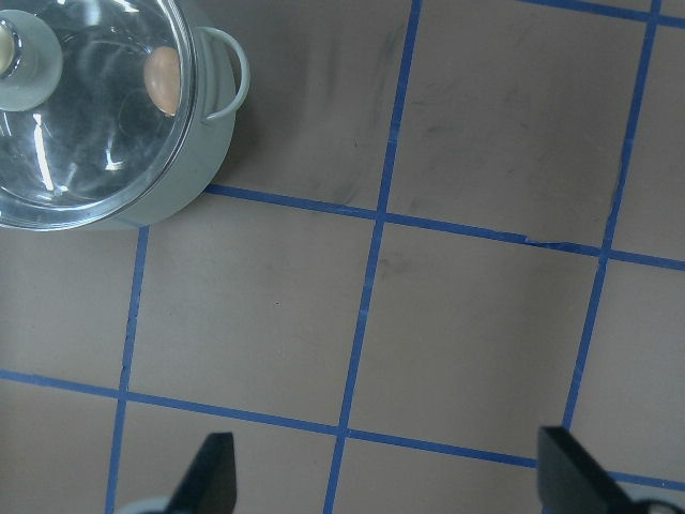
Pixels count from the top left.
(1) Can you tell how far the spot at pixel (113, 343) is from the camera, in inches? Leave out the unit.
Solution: 21.1
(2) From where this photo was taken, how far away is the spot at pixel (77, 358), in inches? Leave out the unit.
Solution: 21.3
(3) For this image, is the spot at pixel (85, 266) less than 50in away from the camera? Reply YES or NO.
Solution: YES
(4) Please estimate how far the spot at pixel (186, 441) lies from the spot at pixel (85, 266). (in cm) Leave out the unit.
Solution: 22.1
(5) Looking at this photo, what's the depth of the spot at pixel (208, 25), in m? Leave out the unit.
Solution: 0.405
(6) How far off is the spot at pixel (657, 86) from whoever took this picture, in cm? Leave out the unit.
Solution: 49.6
